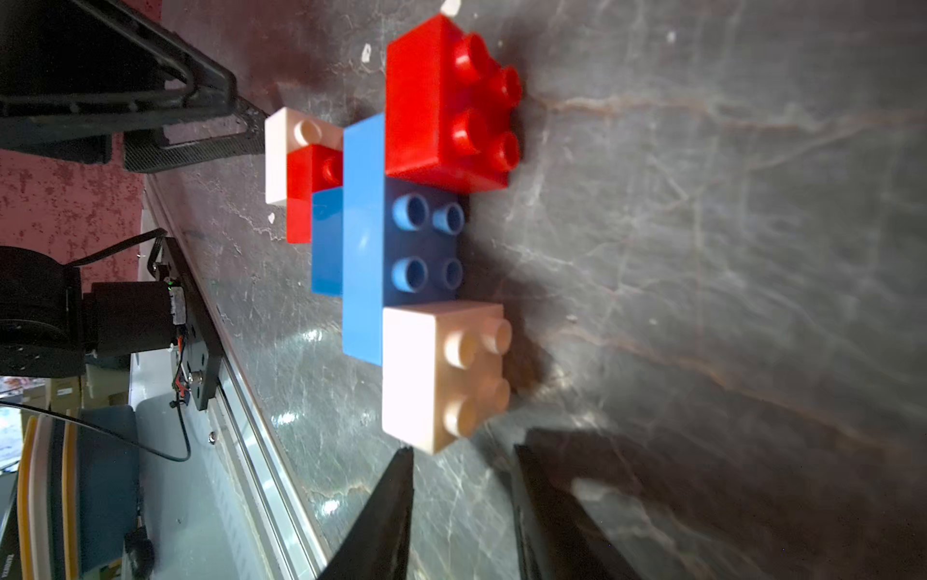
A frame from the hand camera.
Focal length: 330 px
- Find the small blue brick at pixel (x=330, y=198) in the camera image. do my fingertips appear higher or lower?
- lower
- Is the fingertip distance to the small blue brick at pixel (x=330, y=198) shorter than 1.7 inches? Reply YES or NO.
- NO
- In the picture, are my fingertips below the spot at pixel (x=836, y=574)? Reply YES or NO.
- NO
